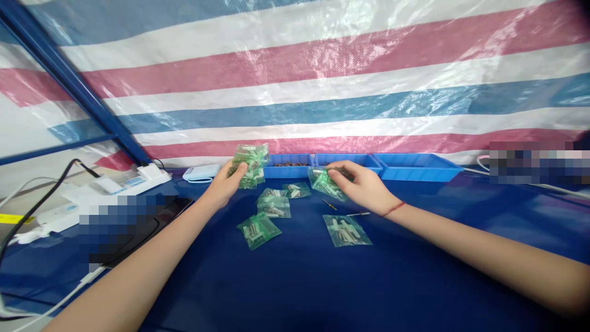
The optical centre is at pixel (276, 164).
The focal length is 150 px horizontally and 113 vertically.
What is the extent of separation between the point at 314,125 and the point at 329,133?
0.193 feet

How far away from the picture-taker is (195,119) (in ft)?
1.49

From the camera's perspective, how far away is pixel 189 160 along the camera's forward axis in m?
0.53

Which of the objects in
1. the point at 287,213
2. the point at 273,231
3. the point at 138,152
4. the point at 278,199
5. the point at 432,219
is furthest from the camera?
the point at 138,152

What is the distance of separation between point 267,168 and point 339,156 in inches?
8.49

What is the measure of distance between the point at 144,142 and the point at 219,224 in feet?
1.49

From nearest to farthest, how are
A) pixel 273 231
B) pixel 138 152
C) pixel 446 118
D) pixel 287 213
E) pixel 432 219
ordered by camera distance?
1. pixel 432 219
2. pixel 273 231
3. pixel 287 213
4. pixel 446 118
5. pixel 138 152

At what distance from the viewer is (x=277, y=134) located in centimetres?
45.7

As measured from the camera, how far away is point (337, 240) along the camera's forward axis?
0.724 feet

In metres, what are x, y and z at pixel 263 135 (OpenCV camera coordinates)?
(-0.040, -0.124, 0.462)

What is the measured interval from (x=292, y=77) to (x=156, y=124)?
1.416 feet

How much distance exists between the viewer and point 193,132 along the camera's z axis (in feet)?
1.59

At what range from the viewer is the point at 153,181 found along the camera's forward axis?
0.40 m

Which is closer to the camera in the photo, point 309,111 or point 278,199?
point 278,199

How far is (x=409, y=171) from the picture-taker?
0.34m

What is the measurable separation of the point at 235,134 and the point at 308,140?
23.7cm

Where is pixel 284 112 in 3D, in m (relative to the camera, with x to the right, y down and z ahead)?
(0.023, -0.186, 0.393)

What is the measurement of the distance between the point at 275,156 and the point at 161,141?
0.39 m

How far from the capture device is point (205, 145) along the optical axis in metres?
0.51

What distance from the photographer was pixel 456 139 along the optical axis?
372mm

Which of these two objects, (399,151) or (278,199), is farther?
(399,151)

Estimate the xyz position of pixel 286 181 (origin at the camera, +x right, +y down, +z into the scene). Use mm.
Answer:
(29, 59, 384)

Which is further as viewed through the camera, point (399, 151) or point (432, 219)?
point (399, 151)
